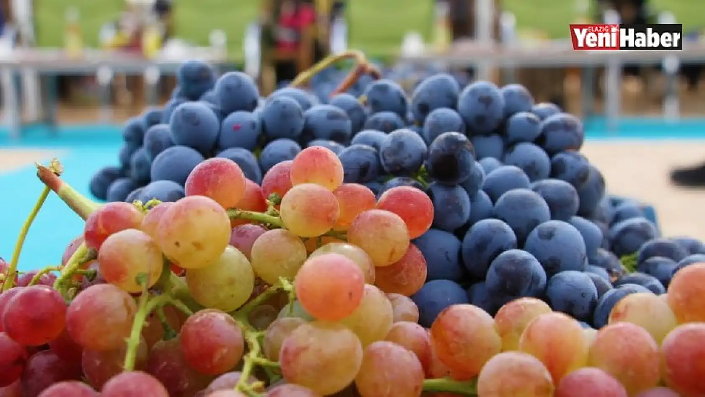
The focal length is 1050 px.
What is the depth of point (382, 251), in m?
0.33
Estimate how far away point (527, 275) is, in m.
0.36
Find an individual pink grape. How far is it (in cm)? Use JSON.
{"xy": [194, 231], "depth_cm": 30.8}
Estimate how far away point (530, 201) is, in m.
0.39
